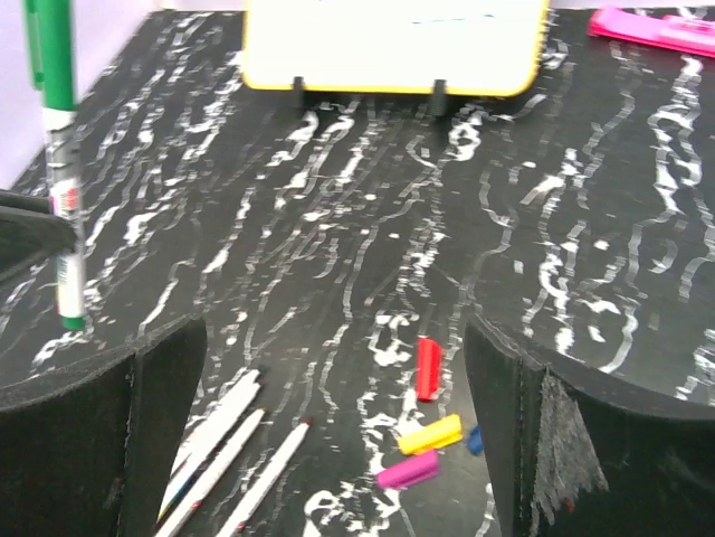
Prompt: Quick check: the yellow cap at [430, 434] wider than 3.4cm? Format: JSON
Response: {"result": false}

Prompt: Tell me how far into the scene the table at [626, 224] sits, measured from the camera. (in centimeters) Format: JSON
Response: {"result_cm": 31.4}

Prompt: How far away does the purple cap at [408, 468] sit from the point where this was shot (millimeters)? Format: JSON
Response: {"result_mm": 275}

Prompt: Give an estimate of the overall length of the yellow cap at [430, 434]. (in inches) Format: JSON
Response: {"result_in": 1.7}

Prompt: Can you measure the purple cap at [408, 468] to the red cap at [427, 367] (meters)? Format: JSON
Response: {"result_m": 0.065}

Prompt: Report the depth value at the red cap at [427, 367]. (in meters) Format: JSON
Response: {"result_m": 0.300}

